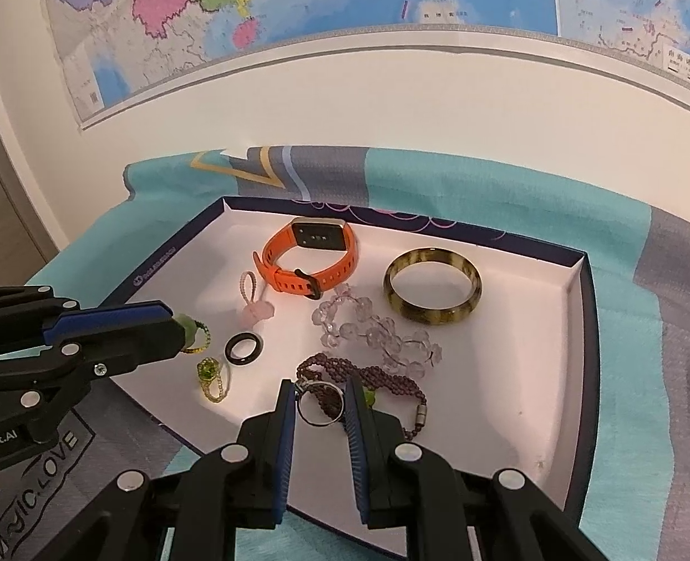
1. What is the depth value of the surface at (326,237)? [cm] Tell me briefly.
Approximately 24.5 cm.
2. Along the viewing direction, how far away is the surface at (364,489)? [cm] Answer in a sentence.
The surface at (364,489) sits about 6.8 cm away.
3. Tell me which of the surface at (238,253) and the surface at (314,330) sits nearer to the lens. Tell me briefly.
Closer: the surface at (314,330)
4. Camera-to-surface at (48,143) range? [cm] Answer in a sentence.
The depth is 61.7 cm.
5. The surface at (468,424) — depth? [cm] Tell me briefly.
About 14.2 cm from the camera.
